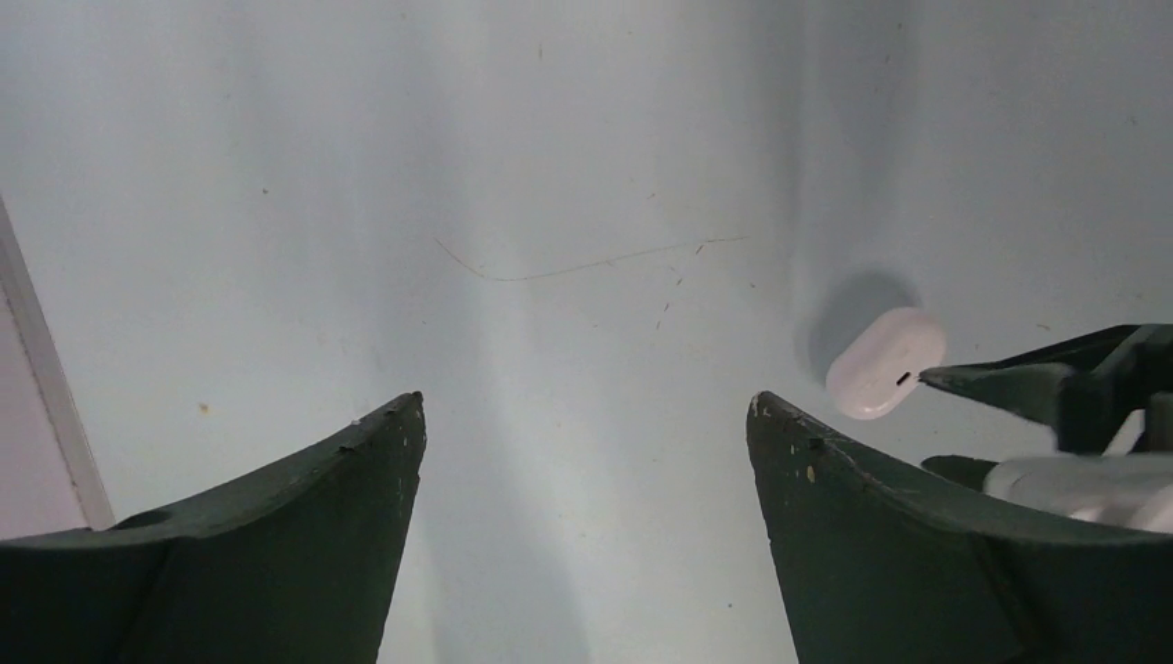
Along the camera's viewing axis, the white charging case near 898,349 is 317 mm out.
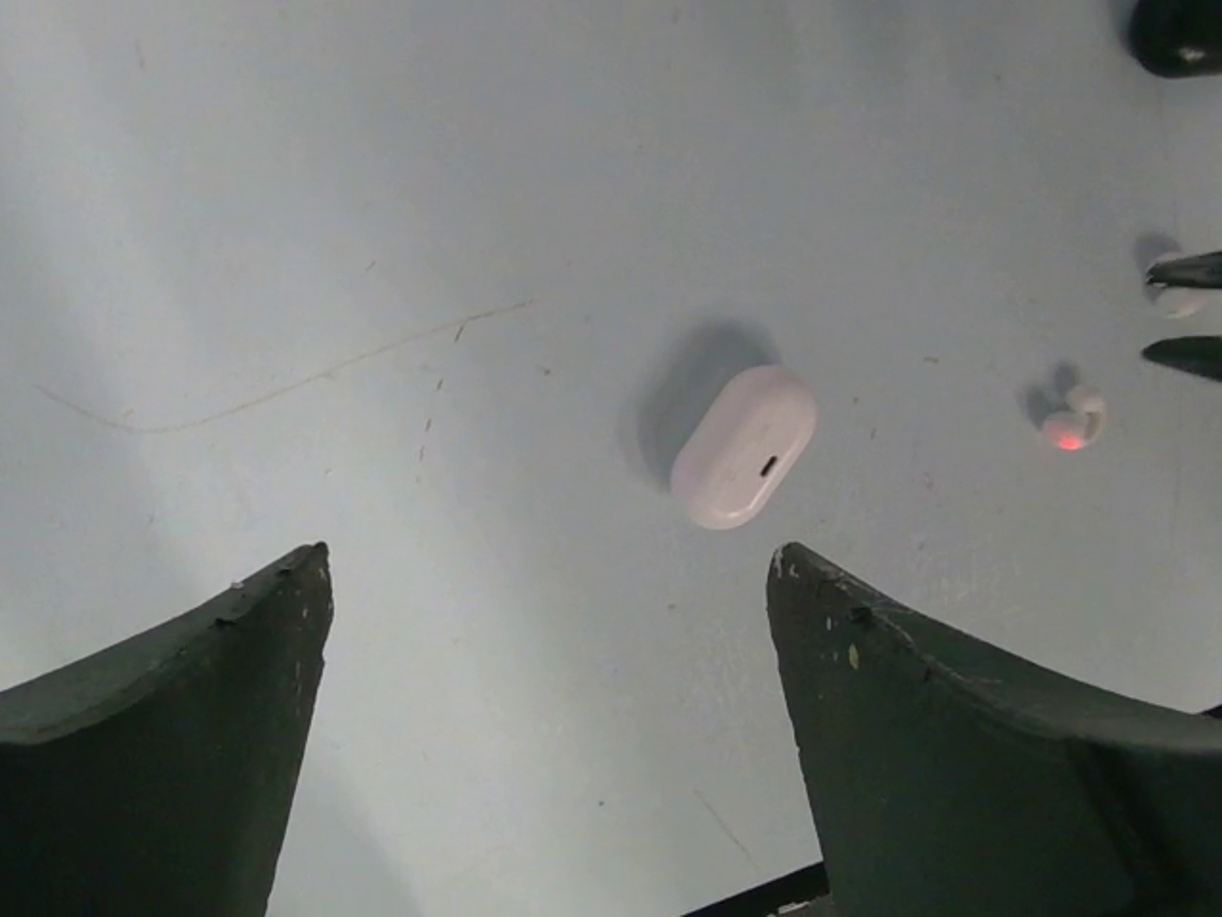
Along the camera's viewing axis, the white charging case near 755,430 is 302 mm out.
